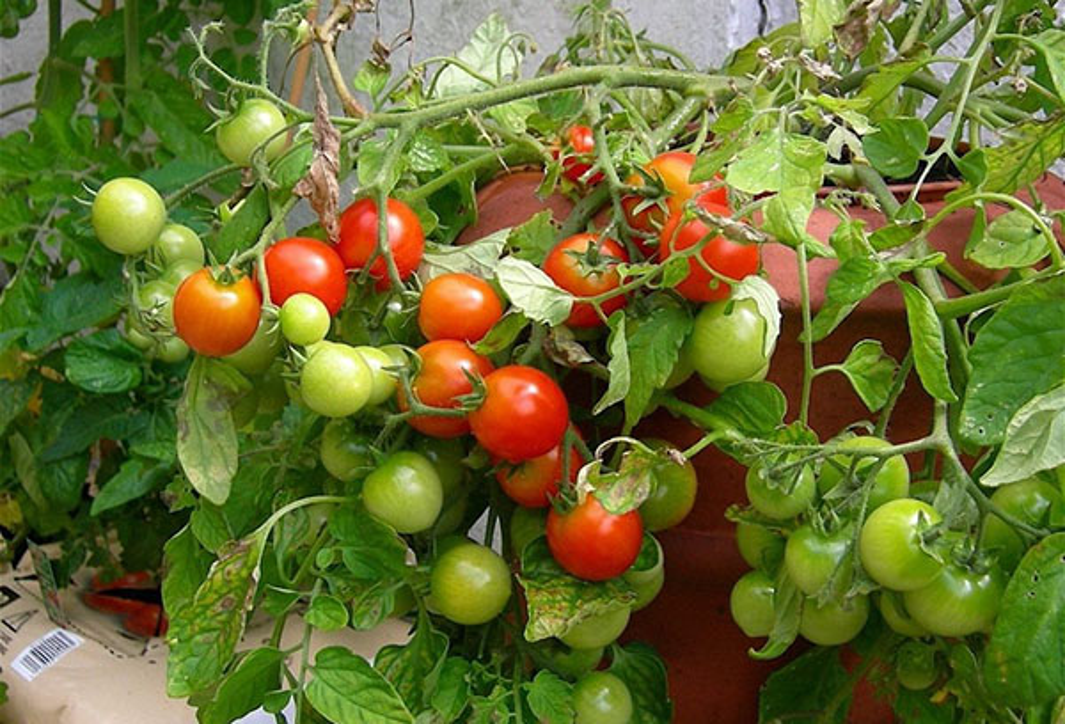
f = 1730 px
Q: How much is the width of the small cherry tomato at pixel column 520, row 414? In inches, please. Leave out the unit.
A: 1.4
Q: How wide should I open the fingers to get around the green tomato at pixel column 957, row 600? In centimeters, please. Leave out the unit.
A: 3.4
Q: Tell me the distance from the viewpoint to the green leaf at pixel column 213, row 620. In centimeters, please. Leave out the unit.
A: 63.6
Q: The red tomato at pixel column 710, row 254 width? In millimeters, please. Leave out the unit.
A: 34
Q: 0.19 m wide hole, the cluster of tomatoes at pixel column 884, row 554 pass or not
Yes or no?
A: Yes
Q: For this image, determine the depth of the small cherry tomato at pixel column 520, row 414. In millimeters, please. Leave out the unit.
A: 613
